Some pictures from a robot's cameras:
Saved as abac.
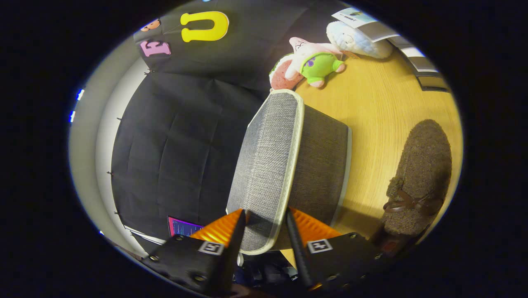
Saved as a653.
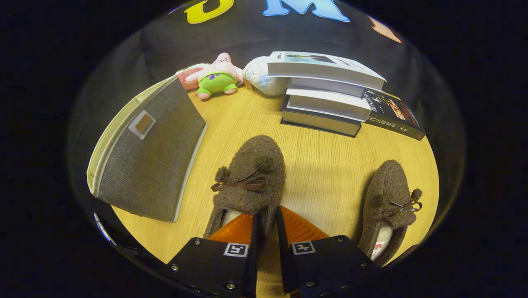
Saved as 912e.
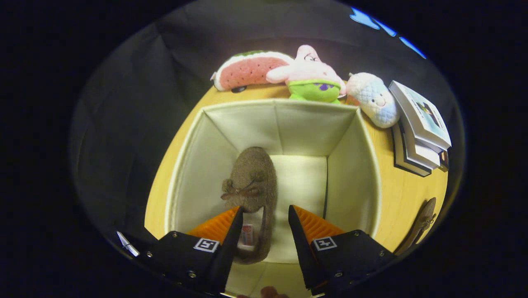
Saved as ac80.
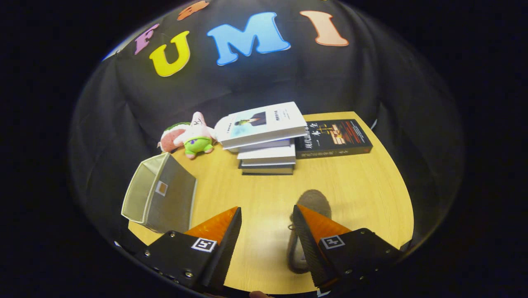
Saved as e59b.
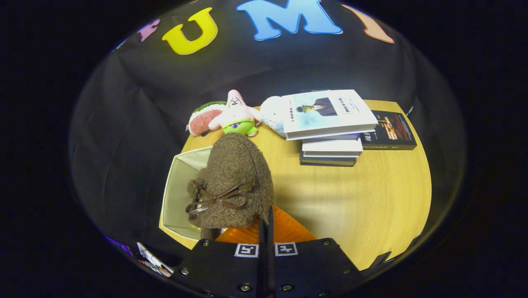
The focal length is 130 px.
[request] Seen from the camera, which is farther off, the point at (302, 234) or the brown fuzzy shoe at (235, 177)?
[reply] brown fuzzy shoe at (235, 177)
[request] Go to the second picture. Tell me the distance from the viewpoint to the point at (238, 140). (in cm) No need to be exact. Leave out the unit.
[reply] 22
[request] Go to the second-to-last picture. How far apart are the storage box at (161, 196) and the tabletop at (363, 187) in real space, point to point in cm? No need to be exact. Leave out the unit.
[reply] 54
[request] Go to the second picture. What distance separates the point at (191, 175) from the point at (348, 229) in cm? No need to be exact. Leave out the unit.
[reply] 26
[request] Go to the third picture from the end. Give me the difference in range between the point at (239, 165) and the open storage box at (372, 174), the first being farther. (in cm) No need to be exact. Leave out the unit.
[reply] 12
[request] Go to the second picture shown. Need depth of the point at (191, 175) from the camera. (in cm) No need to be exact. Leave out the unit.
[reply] 19
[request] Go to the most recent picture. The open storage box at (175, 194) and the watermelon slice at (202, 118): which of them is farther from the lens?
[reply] watermelon slice
